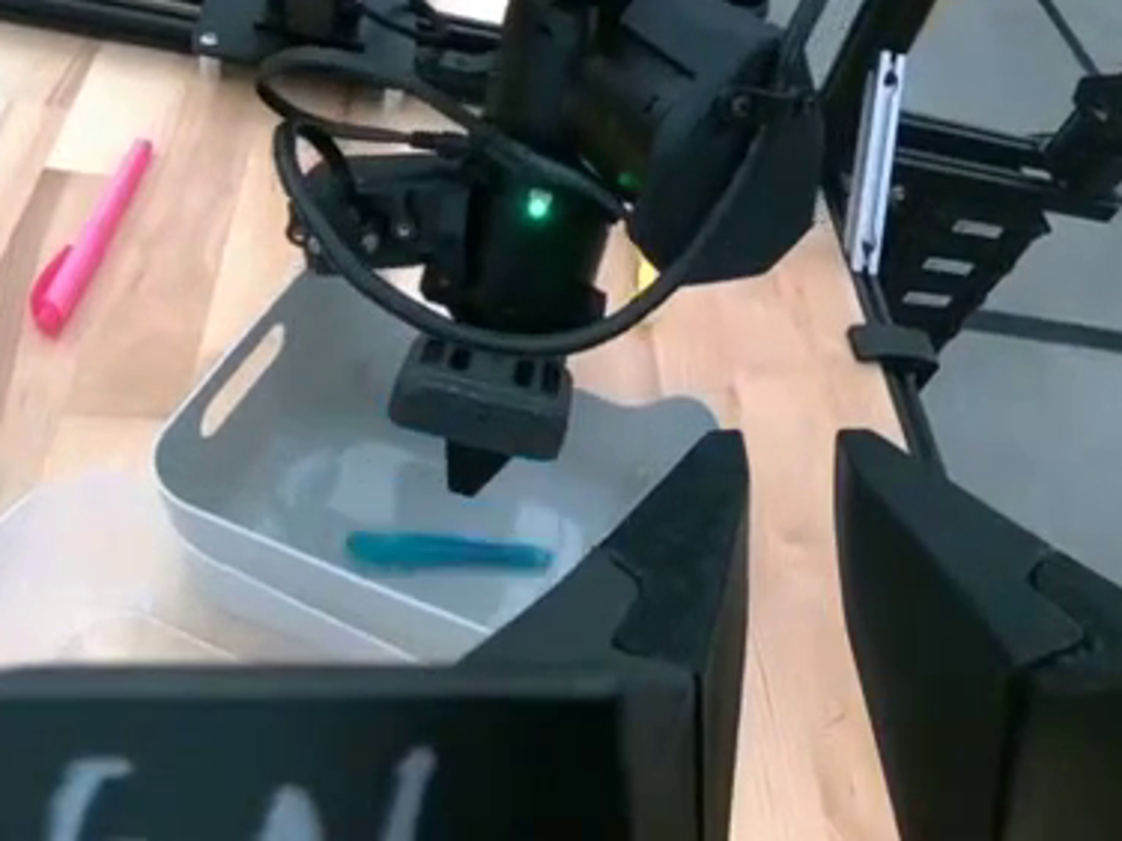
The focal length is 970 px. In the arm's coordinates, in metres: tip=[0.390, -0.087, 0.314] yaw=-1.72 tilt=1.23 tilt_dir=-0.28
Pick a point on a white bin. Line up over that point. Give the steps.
White bin: at (225, 469)
Spot straight below the gripper: below the picture
Error right in the picture: about -0.125 m
Error up in the picture: about 0.184 m
Picture right, in the arm's axes = (cos(yaw), sin(yaw)) = (cos(-1.72), sin(-1.72)) = (-0.149, -0.989)
Picture up, in the arm's axes = (-sin(yaw), cos(yaw)) = (0.989, -0.149)
Move = error right * picture right + error up * picture up = -0.125 * (-0.149, -0.989) + 0.184 * (0.989, -0.149) = (0.201, 0.096) m
Target = tip + move = (0.390, -0.087) + (0.201, 0.096) = (0.591, 0.009) m
Length of the move = sqrt(0.201^2 + 0.096^2) = 0.223 m
Already lined up (within 0.02 m)? 0.223 >= 0.02, so no
